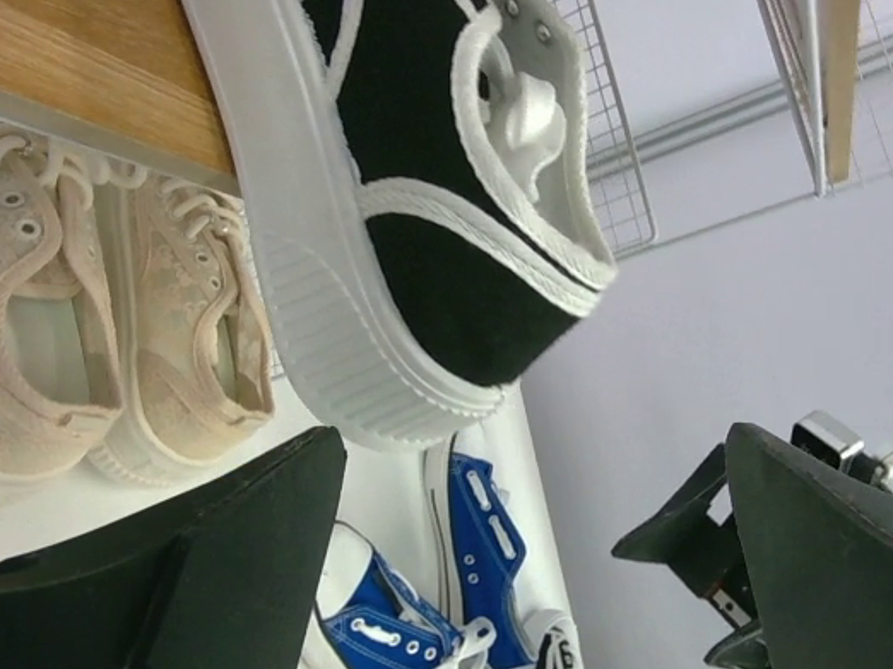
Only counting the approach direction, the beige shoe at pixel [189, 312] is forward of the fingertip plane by 17 cm.
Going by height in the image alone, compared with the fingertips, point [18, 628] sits lower.
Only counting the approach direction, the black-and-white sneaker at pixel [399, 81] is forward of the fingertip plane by 7 cm.
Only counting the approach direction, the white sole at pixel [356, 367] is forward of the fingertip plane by 3 cm.
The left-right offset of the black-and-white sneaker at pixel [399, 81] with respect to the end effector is 3 cm left.
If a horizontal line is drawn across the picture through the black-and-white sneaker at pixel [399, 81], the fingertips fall below it.
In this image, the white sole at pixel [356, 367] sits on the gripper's left.
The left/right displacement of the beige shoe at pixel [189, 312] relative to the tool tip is 19 cm left.
